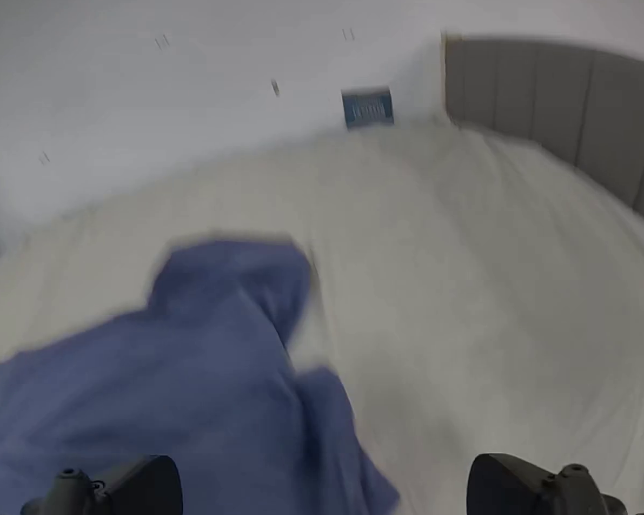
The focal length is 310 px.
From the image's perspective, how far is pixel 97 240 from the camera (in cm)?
60.8

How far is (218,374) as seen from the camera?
26.2cm

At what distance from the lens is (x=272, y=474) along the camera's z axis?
0.179m

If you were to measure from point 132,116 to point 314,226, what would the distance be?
93.7 centimetres

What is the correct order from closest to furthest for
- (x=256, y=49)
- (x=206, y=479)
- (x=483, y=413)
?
(x=206, y=479) < (x=483, y=413) < (x=256, y=49)

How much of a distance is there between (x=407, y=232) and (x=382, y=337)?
17.6 cm

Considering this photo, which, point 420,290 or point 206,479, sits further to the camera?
point 420,290

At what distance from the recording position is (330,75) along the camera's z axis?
3.187 feet

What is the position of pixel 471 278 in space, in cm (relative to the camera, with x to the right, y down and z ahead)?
(17.1, 1.9, 32.5)

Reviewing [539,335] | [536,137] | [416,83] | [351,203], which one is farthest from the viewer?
[416,83]

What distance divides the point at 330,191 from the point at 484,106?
0.558 metres

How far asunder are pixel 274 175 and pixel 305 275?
1.273 feet

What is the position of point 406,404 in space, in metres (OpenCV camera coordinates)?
(0.070, 0.119, 0.225)

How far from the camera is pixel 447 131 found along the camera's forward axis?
0.779m

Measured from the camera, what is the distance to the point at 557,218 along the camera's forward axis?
379mm

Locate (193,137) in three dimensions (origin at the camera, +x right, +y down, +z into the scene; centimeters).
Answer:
(-45.4, -44.6, 100.5)

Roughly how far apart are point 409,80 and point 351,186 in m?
0.750

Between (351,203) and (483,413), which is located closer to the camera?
(483,413)

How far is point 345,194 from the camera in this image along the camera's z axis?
1.714ft

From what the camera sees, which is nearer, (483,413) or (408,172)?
(483,413)

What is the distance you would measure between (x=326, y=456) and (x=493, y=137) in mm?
791

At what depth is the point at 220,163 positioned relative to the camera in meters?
0.905

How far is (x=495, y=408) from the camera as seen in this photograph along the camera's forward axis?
20.5cm
